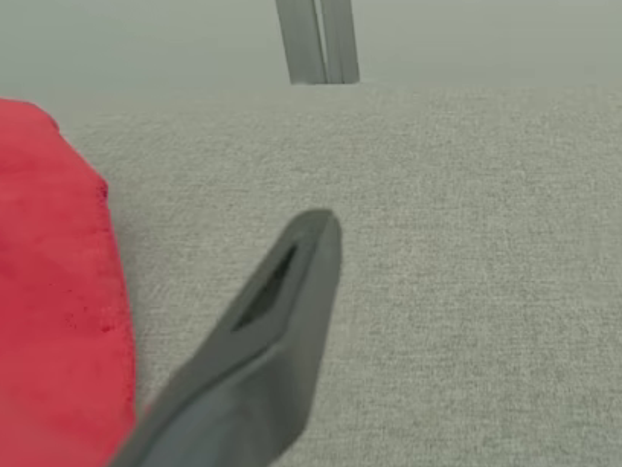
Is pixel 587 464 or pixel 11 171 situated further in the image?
pixel 11 171

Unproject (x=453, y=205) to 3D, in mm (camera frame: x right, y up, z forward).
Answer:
(64, 12, 335)

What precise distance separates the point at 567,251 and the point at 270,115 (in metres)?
0.206

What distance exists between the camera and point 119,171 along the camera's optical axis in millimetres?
402

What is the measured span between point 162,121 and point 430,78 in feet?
1.300

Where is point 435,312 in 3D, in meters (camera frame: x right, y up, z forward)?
(0.046, -0.029, 0.281)

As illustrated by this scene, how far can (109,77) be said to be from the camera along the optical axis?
84.9 centimetres

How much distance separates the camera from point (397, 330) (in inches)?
10.88

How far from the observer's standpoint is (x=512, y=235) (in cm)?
31.2

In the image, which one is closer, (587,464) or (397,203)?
(587,464)

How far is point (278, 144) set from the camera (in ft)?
1.330

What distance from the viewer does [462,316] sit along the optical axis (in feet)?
0.911

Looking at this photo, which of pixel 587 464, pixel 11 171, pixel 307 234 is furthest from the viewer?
pixel 11 171

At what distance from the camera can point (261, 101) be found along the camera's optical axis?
1.540ft

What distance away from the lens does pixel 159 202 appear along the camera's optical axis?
0.369 m

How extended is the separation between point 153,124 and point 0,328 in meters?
0.194

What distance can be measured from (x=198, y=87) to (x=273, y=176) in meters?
0.491

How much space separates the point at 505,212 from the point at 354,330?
94 mm

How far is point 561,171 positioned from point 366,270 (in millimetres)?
116

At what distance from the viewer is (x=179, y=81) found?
2.741 ft

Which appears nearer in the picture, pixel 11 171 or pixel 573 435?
pixel 573 435

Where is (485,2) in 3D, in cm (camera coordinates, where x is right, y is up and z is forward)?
(17.1, 22.9, 71.7)

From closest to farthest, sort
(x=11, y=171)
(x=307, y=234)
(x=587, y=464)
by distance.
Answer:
(x=307, y=234)
(x=587, y=464)
(x=11, y=171)
